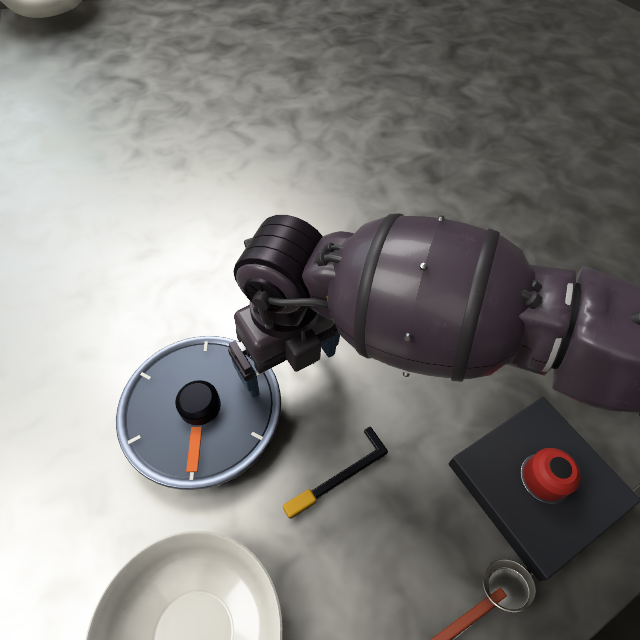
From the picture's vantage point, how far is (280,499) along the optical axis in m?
0.53

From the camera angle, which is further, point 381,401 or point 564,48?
point 564,48

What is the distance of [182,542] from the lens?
46.9 centimetres

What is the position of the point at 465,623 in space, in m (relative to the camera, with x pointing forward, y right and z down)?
(0.456, 0.137, 0.286)

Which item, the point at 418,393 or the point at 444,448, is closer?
the point at 444,448

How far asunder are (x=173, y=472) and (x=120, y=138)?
0.63 metres

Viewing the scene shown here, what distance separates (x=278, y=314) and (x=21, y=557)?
0.36m

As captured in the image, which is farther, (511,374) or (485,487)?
(511,374)

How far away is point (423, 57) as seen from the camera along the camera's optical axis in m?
1.02

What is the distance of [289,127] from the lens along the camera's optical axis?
88.7cm

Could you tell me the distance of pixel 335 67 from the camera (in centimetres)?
99.9

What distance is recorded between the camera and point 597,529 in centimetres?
49.1

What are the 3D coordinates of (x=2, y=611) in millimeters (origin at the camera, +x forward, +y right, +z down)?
(466, -306, 281)

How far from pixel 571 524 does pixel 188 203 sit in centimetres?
67.4

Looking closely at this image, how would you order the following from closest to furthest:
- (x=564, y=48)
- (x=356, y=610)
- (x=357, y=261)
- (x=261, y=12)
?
(x=357, y=261), (x=356, y=610), (x=564, y=48), (x=261, y=12)

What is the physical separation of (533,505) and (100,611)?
0.43 metres

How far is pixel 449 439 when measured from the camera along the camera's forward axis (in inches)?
22.30

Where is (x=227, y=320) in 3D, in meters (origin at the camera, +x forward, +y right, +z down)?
(0.653, -0.125, 0.001)

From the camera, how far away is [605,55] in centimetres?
103.8

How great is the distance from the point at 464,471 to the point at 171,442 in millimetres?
321

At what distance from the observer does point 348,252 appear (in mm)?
369

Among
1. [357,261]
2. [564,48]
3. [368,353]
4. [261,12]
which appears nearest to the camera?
[357,261]

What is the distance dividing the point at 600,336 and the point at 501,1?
46.60 inches
